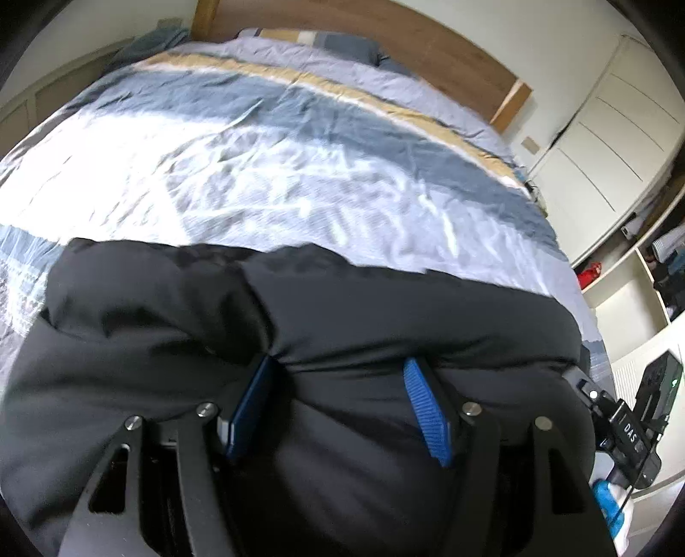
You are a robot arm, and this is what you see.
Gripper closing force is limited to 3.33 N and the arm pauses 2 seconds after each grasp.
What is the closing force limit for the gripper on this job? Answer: 3.33 N
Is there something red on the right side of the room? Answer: Yes, a small red item can be seen near the open shelves on the right.
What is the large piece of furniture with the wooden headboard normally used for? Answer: It is normally used for sleeping or resting.
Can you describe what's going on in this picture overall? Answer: A gripper with blue pads on its fingers is up against a puffy black fabric item in a bedroom. Behind it is a bed with striped grey, white and yellow bedding and a curved-looking wooden headboard. White cabinetry and open shelves holding various items stand on the right.
Which one is closer to the lens, the striped bed at 300,180 or the spot at pixel 558,291, in this image? Tell me briefly. Answer: The striped bed at 300,180 is closer.
